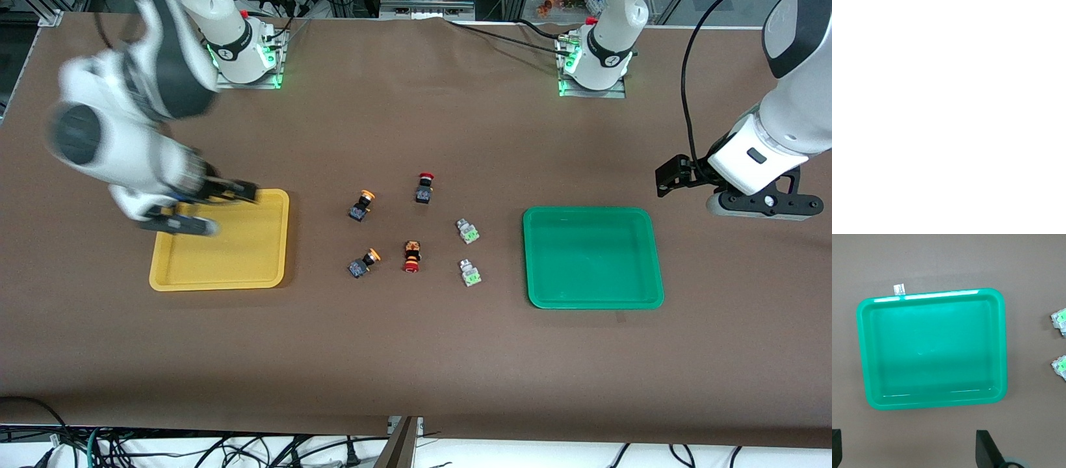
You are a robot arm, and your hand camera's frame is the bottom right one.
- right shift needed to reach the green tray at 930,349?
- Yep
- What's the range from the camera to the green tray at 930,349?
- 0.547 m
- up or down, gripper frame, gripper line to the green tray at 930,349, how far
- Up 0.027 m
